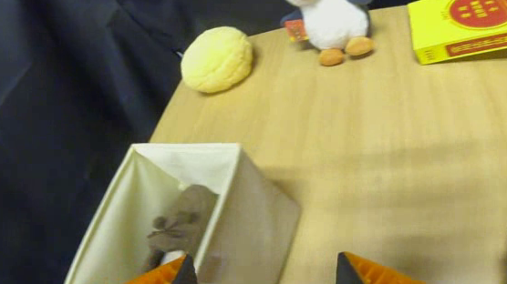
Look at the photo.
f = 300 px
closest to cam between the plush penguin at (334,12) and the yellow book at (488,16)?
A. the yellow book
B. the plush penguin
A. the yellow book

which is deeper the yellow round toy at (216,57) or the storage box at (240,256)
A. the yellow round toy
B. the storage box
A. the yellow round toy

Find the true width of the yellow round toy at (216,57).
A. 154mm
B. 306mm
A. 154mm

